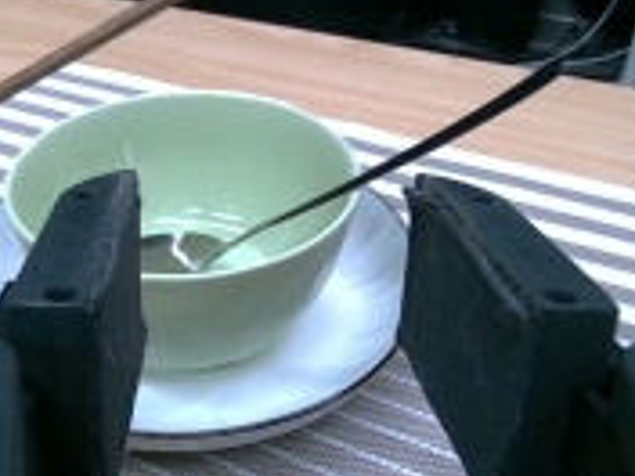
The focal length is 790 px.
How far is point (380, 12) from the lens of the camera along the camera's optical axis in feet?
6.665

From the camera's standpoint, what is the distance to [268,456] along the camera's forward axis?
0.262 metres

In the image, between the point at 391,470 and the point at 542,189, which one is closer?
the point at 391,470

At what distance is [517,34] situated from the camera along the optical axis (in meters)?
2.089

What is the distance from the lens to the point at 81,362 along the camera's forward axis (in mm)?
73

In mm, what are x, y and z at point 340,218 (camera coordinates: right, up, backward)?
(6, 6, -246)

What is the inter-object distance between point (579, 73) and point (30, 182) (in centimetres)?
190.4

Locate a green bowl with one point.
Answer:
[189, 196]

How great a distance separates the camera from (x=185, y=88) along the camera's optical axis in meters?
0.485

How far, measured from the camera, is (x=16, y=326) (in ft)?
0.234

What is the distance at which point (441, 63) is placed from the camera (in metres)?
0.527

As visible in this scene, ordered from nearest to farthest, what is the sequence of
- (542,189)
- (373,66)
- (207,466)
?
1. (207,466)
2. (542,189)
3. (373,66)

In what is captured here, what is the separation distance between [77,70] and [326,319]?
288 millimetres

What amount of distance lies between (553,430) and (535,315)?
13mm

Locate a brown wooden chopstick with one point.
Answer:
(45, 66)

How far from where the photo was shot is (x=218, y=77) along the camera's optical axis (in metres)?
0.499

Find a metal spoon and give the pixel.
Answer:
[420,153]

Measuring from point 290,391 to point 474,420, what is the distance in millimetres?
187

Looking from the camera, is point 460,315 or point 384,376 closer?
point 460,315

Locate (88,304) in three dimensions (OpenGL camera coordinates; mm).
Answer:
(-22, -6, -72)
